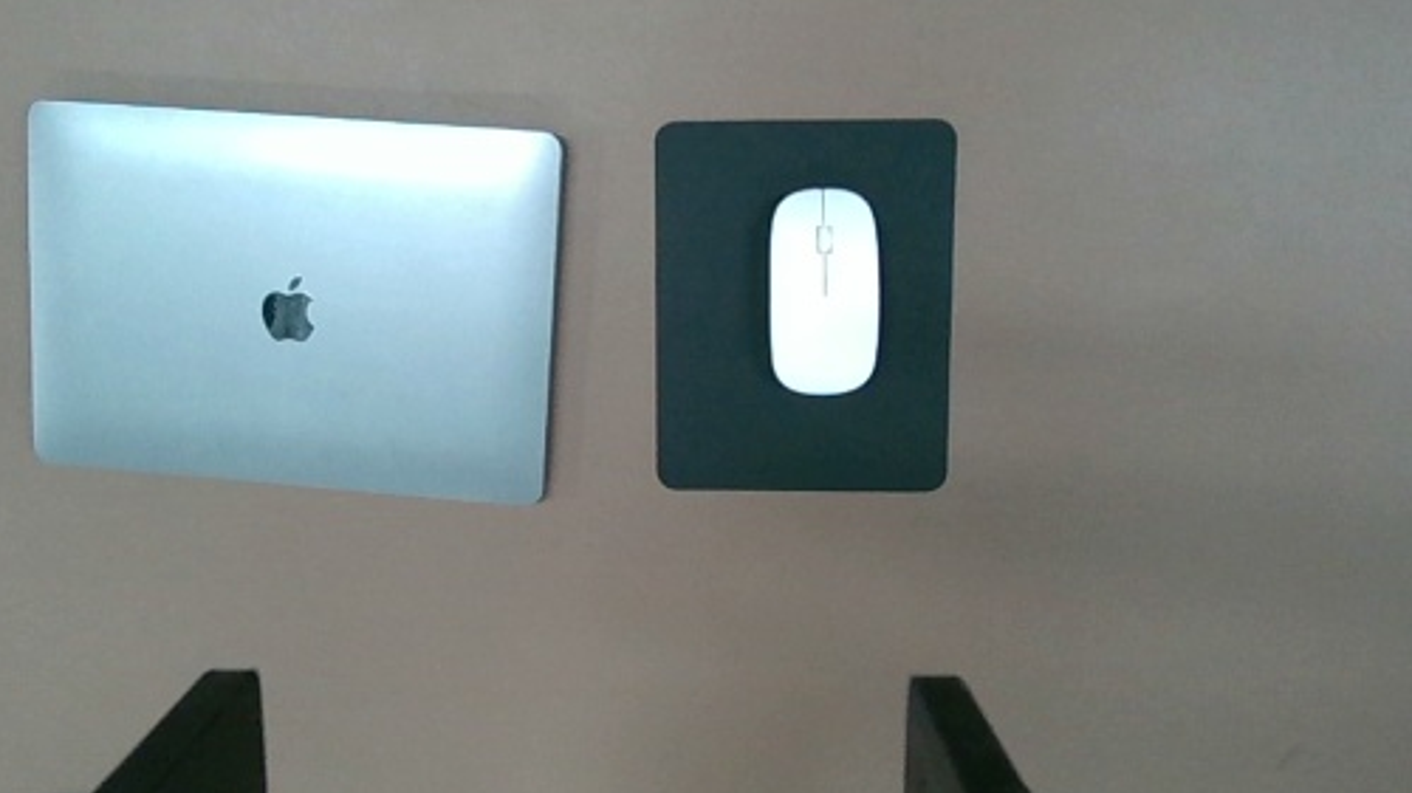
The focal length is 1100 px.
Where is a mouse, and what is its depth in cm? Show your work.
Location: (823, 229)
Endpoints: (824, 187), (824, 393)
Span in the image = 393 - 187 = 206 px
True span ≈ 11.0 cm
Depth = focal length × true span / span in the image = 1100 × 11.0 / 206 = 58.7 cm
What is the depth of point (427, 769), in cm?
66.7
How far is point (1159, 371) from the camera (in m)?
0.609
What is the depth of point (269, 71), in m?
0.613
